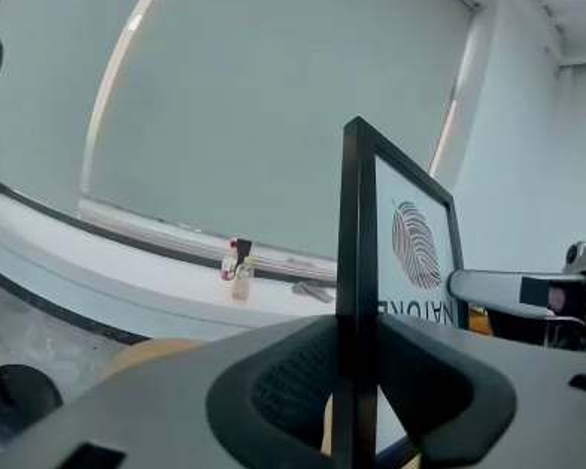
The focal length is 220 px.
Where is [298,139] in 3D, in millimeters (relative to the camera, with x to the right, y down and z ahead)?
(16, -526, 1205)

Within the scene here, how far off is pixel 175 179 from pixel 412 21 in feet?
5.94

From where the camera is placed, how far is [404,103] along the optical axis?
46.58 inches

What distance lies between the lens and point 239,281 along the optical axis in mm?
1222

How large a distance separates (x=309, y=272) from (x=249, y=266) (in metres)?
0.53

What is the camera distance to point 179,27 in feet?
3.03

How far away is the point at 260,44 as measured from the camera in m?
1.00

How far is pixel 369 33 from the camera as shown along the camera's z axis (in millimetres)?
1008

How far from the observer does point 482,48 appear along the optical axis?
914mm

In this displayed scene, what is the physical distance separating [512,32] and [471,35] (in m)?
0.38

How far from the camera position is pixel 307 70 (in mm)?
1076

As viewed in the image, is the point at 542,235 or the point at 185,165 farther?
the point at 542,235

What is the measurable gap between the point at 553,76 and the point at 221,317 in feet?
11.62

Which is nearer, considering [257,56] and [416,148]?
[257,56]

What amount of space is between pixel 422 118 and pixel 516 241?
1.50 m

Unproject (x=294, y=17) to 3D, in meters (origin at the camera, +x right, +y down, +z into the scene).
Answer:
(-0.075, -1.201, 0.955)

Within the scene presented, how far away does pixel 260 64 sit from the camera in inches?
41.11

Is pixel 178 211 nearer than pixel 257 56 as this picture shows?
No

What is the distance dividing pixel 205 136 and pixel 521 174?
7.714ft

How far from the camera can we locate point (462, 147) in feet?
3.62

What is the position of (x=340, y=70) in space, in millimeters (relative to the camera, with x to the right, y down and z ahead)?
(228, -945, 1087)
